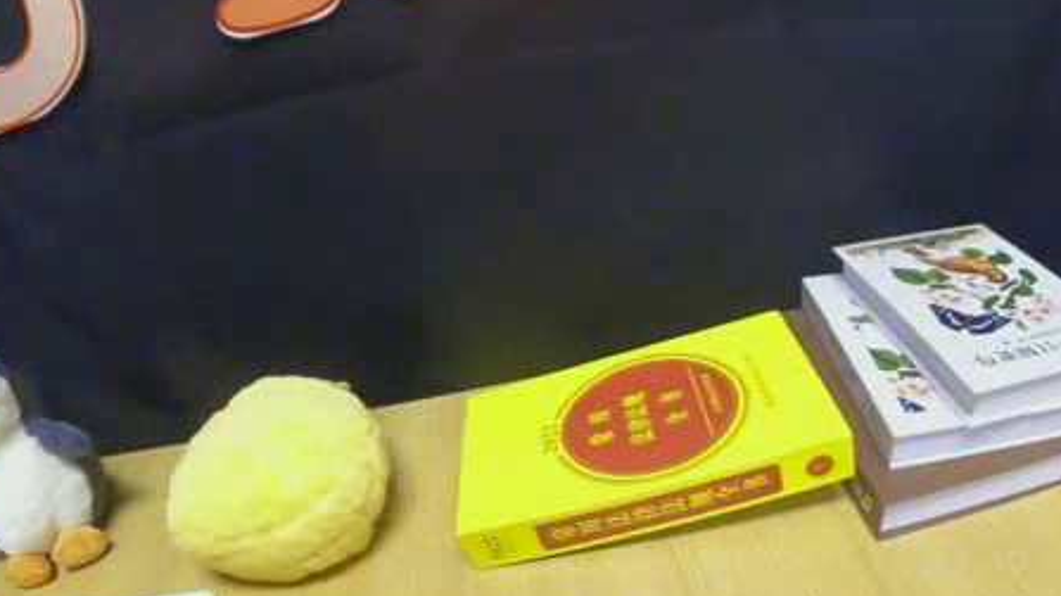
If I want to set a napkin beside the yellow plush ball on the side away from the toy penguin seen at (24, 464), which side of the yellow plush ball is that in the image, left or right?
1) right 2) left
1) right

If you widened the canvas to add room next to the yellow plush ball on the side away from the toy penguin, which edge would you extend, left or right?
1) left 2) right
2) right

